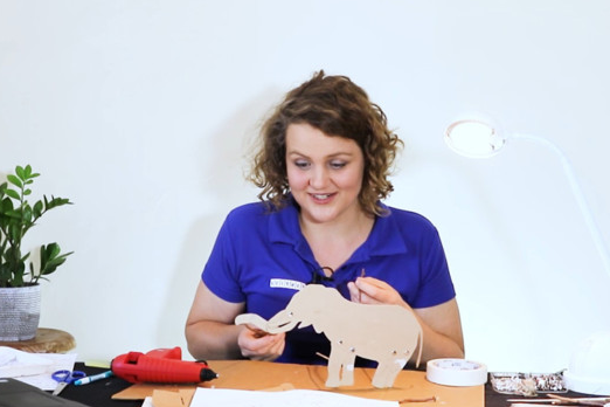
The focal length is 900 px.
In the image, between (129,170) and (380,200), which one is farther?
(129,170)

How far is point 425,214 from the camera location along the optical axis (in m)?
2.84

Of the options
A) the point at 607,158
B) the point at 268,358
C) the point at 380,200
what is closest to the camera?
the point at 268,358

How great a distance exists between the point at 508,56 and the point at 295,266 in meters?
1.10

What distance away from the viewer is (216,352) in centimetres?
201

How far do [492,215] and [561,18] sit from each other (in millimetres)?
635

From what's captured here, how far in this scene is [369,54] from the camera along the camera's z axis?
9.19 feet

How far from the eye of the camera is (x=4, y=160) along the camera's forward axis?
300 cm

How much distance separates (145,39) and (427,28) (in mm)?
902

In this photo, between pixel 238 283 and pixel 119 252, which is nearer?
pixel 238 283

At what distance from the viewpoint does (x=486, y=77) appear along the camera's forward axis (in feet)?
9.04

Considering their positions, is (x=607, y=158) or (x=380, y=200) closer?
(x=380, y=200)

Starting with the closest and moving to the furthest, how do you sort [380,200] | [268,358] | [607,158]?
1. [268,358]
2. [380,200]
3. [607,158]

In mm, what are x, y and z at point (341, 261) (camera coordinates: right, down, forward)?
(85, 133, 2064)

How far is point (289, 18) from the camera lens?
2.83m

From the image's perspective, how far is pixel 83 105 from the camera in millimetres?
2938

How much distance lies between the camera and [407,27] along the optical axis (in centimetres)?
278

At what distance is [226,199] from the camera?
2.91 m

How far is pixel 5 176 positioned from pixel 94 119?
362 mm

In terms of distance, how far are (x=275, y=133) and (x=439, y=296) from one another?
0.54 metres

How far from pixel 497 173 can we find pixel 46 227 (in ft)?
4.85

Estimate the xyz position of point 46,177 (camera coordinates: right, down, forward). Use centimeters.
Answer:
(-85, -9, 297)

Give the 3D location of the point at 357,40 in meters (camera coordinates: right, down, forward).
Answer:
(0.16, -0.51, 2.80)
